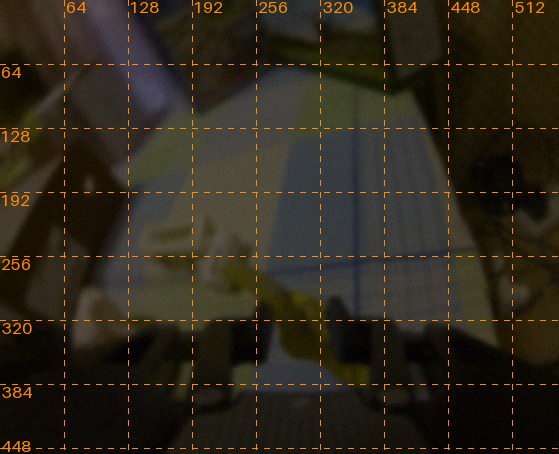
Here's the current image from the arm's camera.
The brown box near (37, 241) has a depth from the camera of 29.0 centimetres.
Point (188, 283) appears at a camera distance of 29.1 centimetres.
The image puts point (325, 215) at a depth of 27.9 centimetres.
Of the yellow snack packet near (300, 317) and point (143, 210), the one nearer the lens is the yellow snack packet near (300, 317).
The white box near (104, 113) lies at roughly 48.9 centimetres from the camera.
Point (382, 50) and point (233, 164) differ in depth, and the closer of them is point (382, 50).
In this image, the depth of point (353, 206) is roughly 27.3 centimetres.
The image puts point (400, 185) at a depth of 26.7 centimetres.
